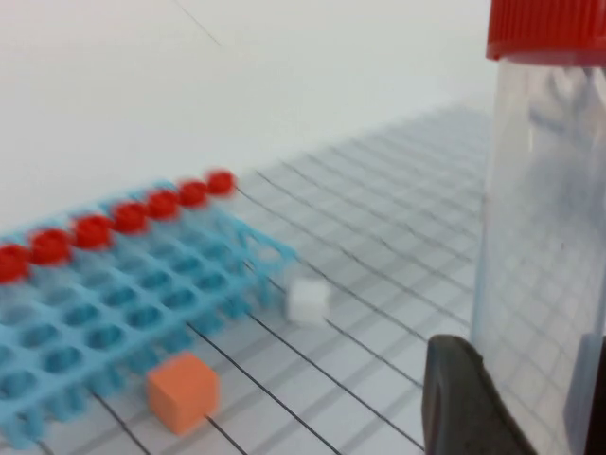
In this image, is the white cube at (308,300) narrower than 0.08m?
yep
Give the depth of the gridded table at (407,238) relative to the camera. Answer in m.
0.685m
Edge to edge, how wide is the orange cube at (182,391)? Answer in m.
0.050m
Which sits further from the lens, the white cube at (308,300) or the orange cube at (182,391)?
the white cube
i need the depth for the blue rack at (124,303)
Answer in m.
0.469m
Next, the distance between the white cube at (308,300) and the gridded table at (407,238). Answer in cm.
21.3cm
